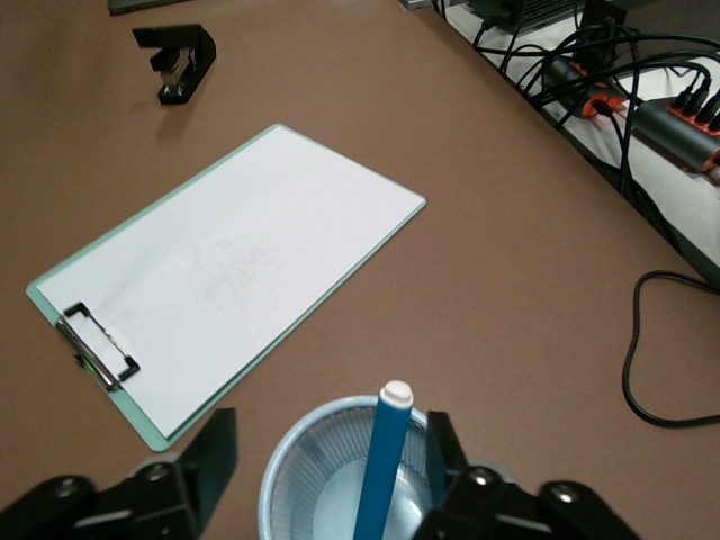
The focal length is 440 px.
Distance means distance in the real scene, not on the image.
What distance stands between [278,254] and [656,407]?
1.016 feet

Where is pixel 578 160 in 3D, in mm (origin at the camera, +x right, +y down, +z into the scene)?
(222, -114, 444)

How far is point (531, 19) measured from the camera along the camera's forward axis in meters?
0.617

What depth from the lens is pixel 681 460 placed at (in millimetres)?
269

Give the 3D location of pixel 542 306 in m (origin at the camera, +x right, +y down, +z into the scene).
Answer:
(0.142, 0.027, 0.343)

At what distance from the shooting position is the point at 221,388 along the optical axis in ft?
1.034

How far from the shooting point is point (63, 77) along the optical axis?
627mm

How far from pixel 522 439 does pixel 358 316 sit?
14.6cm

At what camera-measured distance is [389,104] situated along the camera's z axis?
0.529m

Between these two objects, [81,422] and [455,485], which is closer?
[455,485]

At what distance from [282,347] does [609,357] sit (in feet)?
0.792

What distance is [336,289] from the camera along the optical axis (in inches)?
14.38

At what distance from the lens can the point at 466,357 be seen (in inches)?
12.62

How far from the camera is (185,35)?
55.3cm

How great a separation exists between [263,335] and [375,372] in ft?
0.303

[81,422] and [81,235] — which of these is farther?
[81,235]

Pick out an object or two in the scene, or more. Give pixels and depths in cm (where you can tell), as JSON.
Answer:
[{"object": "blue marker", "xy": [377, 473], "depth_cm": 19.6}, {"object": "pale-blue mesh cup", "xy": [309, 484]}]

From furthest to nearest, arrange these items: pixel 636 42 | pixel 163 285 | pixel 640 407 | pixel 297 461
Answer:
pixel 636 42, pixel 163 285, pixel 640 407, pixel 297 461
